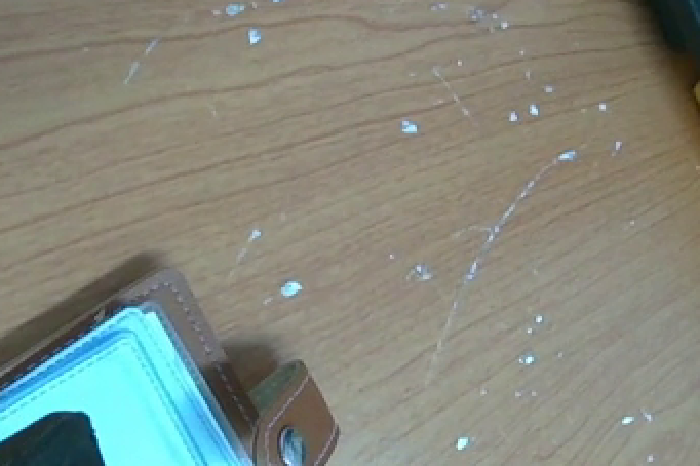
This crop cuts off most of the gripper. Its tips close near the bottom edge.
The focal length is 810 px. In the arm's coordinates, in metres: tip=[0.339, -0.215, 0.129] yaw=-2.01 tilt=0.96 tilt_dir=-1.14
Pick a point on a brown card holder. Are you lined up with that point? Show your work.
Brown card holder: at (282, 421)
Going straight down, the gripper lands at: (97, 419)
Offset right in the image ≈ 0.039 m
Offset up in the image ≈ -0.001 m
Image right, in the arm's axes = (cos(yaw), sin(yaw)) = (cos(-2.01), sin(-2.01)) = (-0.425, -0.905)
Image up, in the arm's axes = (-sin(yaw), cos(yaw)) = (0.905, -0.425)
Move = offset right × image right + offset up × image up = 0.039 × (-0.425, -0.905) + (-0.001) × (0.905, -0.425) = (-0.017, -0.035) m
Goal = tip + move = (0.339, -0.215) + (-0.017, -0.035) = (0.322, -0.250) m
Distance to move = √((-0.017)² + (-0.035)²) = 0.039 m
Lined up (within 0.02 m)? 0.039 ≥ 0.02, so no
